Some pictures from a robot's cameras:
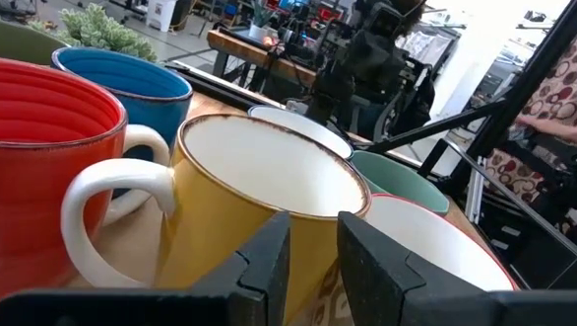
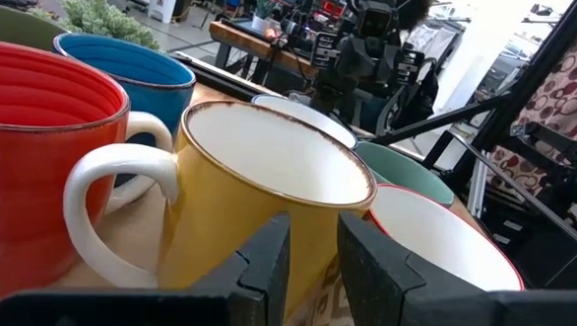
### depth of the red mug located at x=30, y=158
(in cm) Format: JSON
{"value_cm": 11.6}

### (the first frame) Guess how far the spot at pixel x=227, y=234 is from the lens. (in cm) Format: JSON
{"value_cm": 12.4}

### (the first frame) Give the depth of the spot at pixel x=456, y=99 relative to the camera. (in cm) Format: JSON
{"value_cm": 468.3}

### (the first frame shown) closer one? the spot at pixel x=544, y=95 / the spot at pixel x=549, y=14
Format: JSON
{"value": "spot at pixel x=544, y=95"}

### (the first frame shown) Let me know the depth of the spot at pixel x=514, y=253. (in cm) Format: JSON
{"value_cm": 77.5}

